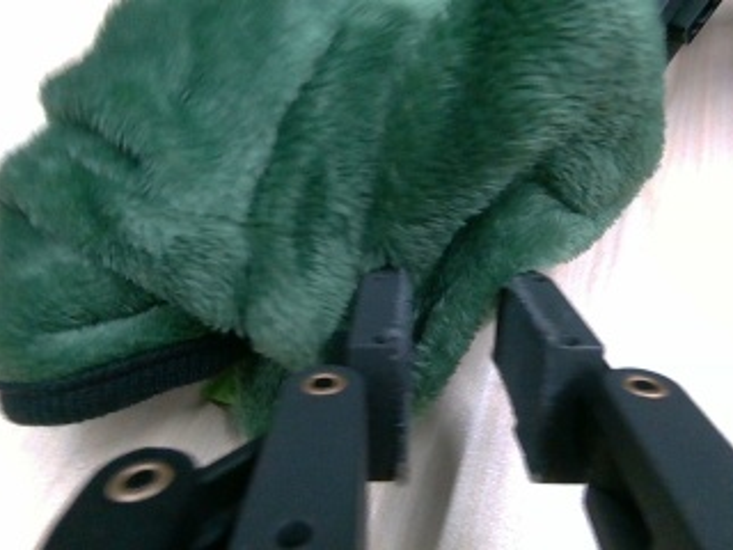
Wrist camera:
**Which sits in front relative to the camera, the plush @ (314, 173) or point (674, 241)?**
the plush @ (314, 173)

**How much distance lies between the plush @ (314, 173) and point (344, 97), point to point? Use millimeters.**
17 mm

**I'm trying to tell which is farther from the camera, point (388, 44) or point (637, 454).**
point (388, 44)

